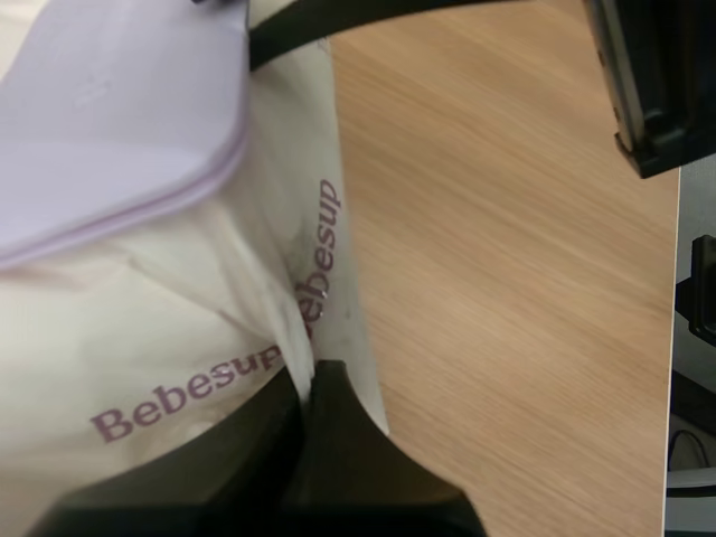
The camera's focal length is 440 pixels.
How much more distant from the viewpoint is the spot at (x=548, y=147) than the spot at (x=547, y=348)?
=> 7.6 centimetres.
What's the 3D distance the spot at (x=388, y=254) to the spot at (x=548, y=147)?
=> 15.2 centimetres.
The spot at (x=546, y=371) — depth?
=> 20.1 centimetres.
the depth at the spot at (x=554, y=490)?
=> 17.5 centimetres.
For this image, determine the depth of the spot at (x=410, y=179).
=> 23.3 centimetres.
For this image, determine the depth of the spot at (x=388, y=254).
=> 20.6 centimetres.
please estimate depth for the spot at (x=585, y=110)
=> 31.8 centimetres.
Please compute the straight-line distance between the spot at (x=410, y=179) and the spot at (x=547, y=348).
=> 11.0 centimetres.
